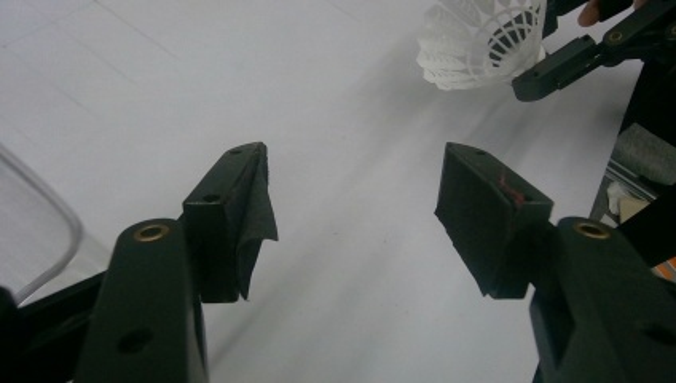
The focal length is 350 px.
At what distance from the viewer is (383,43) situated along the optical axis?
263mm

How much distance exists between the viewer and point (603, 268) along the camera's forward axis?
6.2 cm

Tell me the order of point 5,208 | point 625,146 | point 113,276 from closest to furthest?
point 113,276, point 5,208, point 625,146

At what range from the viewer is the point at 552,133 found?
0.255m

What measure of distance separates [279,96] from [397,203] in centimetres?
10.2

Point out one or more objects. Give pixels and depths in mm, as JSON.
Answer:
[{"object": "shuttlecock", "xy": [479, 40], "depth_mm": 192}]

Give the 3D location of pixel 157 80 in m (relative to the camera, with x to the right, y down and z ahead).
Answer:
(-0.112, -0.068, 0.211)

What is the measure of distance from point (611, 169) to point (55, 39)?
4.663ft

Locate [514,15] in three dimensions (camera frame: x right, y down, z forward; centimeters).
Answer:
(9.6, -9.6, 18.7)

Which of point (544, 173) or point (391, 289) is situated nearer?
point (391, 289)

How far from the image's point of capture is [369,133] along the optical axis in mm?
224

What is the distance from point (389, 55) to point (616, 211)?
1121mm

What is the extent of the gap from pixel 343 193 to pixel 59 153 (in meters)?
0.152

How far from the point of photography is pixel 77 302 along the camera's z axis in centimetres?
6.4

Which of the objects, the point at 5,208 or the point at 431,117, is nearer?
the point at 5,208

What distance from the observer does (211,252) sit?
0.077 metres

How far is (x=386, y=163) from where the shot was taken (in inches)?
8.51

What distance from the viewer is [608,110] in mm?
277
